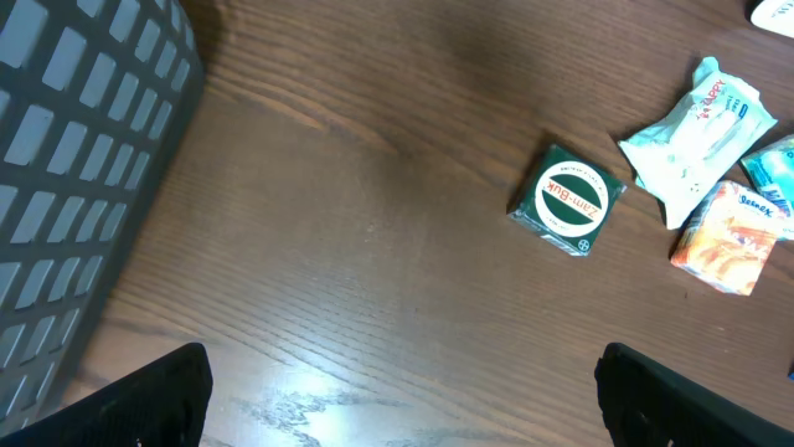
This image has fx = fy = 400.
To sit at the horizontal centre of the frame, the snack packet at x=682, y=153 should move left.
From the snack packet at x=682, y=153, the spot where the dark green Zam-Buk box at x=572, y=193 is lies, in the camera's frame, 8.1 centimeters left, 2.9 centimeters down and 0.3 centimeters forward.
